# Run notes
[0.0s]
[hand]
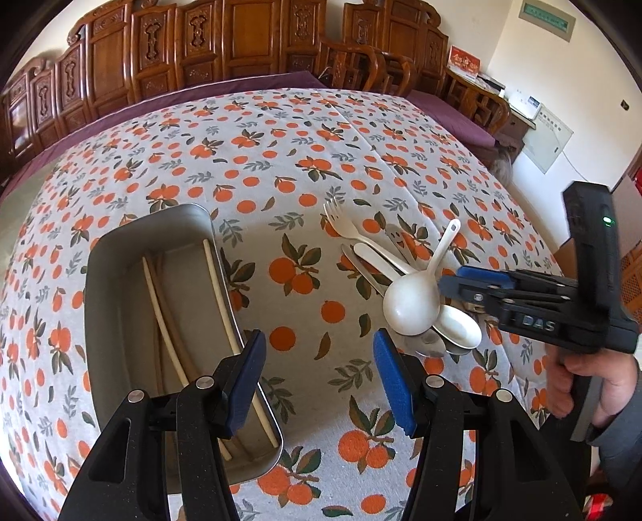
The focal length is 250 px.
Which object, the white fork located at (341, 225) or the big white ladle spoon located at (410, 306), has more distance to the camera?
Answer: white fork
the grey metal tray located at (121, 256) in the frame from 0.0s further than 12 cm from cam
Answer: Yep
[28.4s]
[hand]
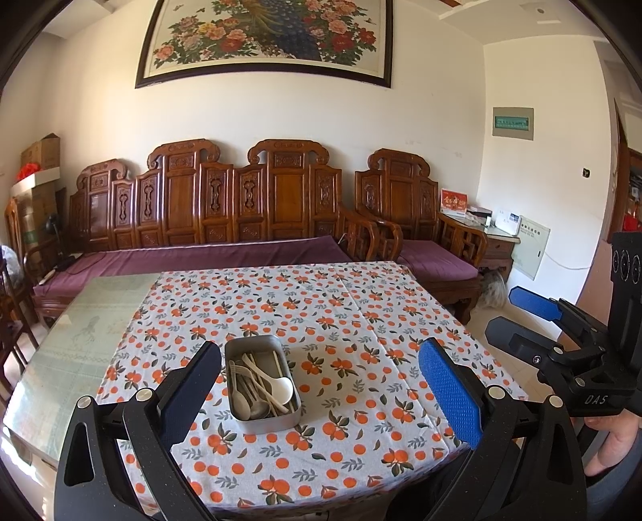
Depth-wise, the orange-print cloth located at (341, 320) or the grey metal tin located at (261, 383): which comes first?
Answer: grey metal tin
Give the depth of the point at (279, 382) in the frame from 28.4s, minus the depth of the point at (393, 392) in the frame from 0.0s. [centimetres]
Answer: 36
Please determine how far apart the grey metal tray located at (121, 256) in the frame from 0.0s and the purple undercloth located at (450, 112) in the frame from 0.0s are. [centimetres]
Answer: 134
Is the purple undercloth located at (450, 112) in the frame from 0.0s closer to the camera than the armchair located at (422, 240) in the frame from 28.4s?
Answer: Yep
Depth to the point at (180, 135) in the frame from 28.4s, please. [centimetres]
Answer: 125
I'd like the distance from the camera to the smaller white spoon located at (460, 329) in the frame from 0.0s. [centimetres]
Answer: 21
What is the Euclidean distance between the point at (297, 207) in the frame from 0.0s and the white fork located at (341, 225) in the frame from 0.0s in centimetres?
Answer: 5
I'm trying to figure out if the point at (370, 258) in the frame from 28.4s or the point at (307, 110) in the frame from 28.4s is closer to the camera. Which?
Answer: point at (370, 258) in the frame from 28.4s
